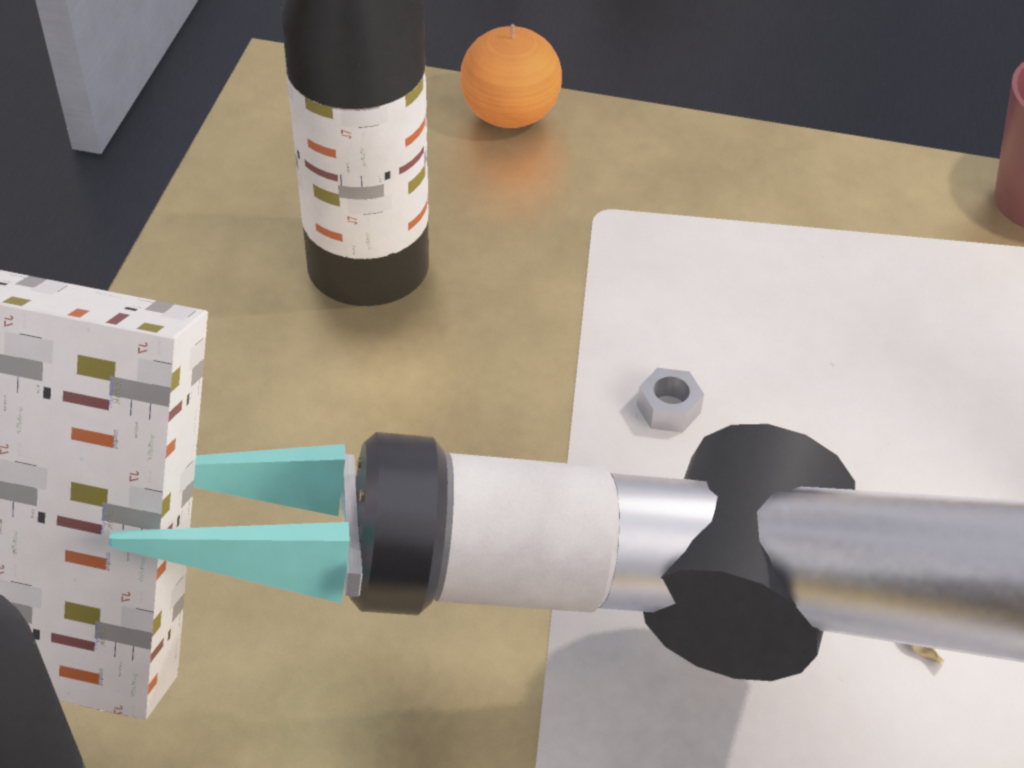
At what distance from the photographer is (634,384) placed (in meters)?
0.875

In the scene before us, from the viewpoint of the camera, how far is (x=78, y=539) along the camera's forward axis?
620mm

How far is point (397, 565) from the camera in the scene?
62.3cm

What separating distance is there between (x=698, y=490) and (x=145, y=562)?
0.787 ft

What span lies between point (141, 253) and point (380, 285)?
0.158 m

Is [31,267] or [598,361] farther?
[31,267]

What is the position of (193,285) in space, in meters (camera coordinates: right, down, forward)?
(-0.195, -0.060, 0.920)

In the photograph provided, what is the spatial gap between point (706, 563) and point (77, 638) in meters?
0.268

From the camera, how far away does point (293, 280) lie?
925 millimetres

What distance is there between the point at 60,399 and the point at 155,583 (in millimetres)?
86

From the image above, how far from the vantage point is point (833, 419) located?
0.861 meters

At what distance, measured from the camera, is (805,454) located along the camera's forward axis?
676 mm

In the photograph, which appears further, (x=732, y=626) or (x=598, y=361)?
(x=598, y=361)

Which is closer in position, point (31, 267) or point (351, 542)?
point (351, 542)

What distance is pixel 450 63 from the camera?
7.357 feet

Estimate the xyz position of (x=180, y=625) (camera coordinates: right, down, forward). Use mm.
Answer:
(-147, 107, 668)

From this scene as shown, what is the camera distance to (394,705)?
2.408 ft
